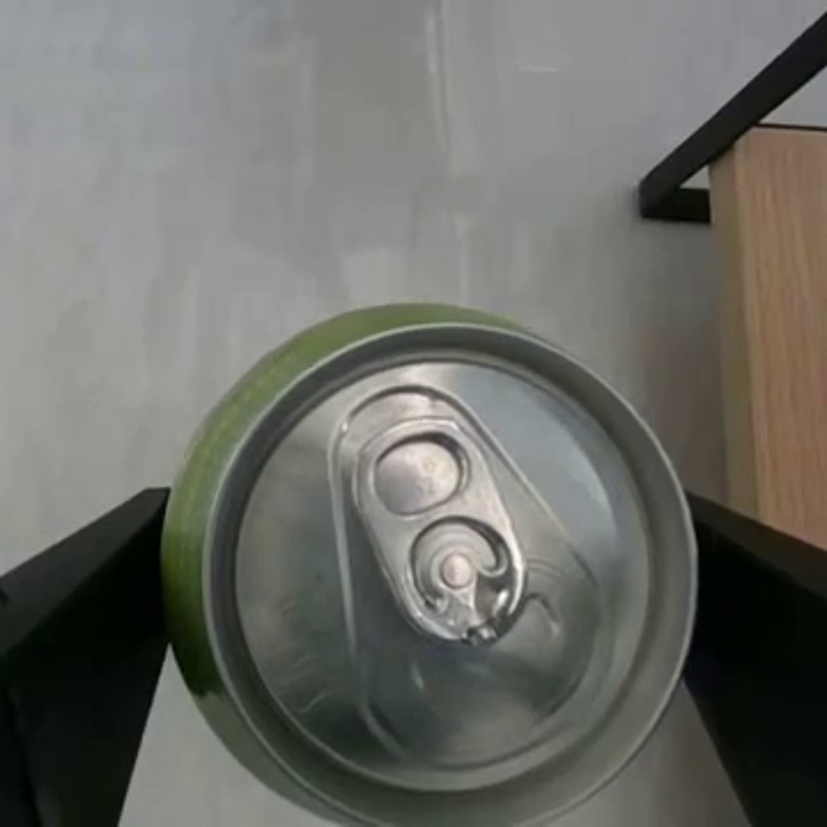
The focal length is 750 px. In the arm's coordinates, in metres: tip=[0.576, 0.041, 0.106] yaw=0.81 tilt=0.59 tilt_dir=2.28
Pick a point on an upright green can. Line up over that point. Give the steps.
Upright green can: at (430, 559)
Where the gripper would land: (420, 542)
Error right in the picture ≈ -0.004 m
Error up in the picture ≈ -0.003 m
Picture right, in the arm's axes = (cos(yaw), sin(yaw)) = (cos(0.81), sin(0.81)) = (0.689, 0.724)
Picture up, in the arm's axes = (-sin(yaw), cos(yaw)) = (-0.724, 0.689)
Move = error right × picture right + error up × picture up = -0.004 × (0.689, 0.724) + (-0.003) × (-0.724, 0.689) = (-0.001, -0.005) m
Goal = tip + move = (0.576, 0.041) + (-0.001, -0.005) = (0.575, 0.036) m
Length of the move = √((-0.001)² + (-0.005)²) = 0.005 m
Lined up before moving (within 0.02 m)? 0.005 < 0.02, so yes
